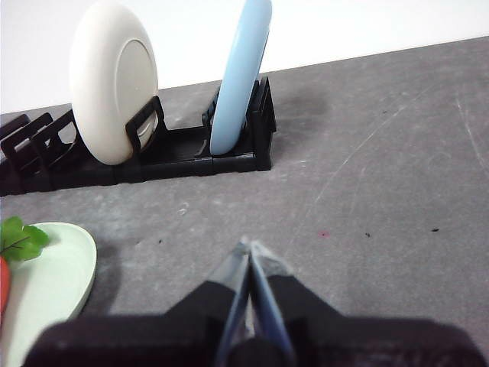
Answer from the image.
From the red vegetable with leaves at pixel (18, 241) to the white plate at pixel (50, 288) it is 0.068 m.
